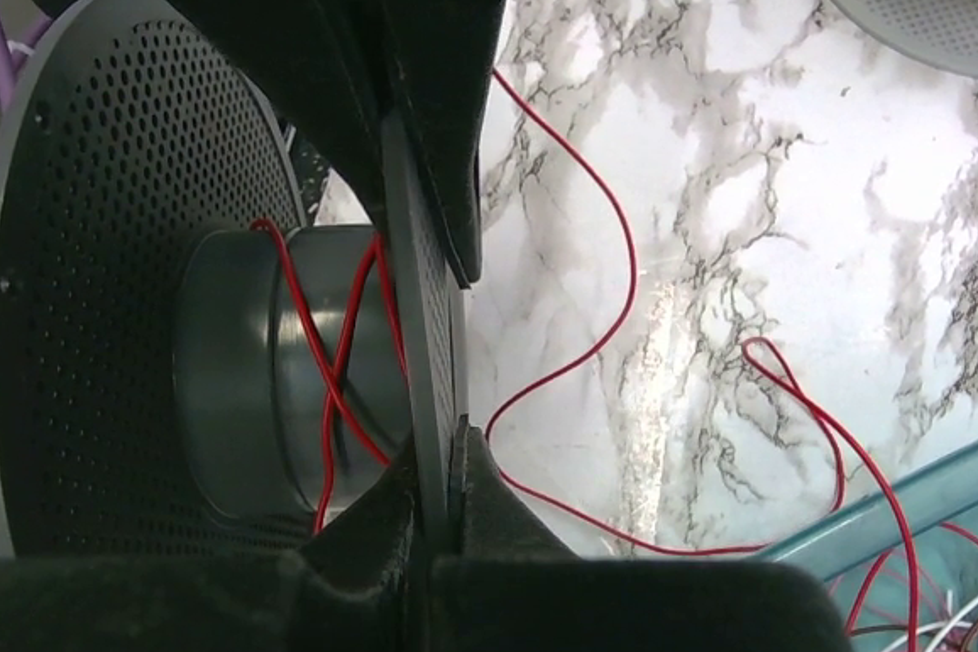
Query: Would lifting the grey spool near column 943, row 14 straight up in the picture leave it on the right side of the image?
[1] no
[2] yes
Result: 2
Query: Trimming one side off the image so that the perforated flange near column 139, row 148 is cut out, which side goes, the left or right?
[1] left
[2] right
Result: 1
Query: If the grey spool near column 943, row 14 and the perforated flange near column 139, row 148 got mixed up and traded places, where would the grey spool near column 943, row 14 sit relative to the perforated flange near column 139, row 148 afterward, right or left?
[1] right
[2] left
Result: 2
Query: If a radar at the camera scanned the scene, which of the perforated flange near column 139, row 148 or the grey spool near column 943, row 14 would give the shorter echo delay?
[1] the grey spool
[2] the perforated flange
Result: 2
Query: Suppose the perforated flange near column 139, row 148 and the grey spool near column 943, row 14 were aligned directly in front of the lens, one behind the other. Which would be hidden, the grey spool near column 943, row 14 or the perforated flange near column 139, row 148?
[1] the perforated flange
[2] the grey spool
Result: 2
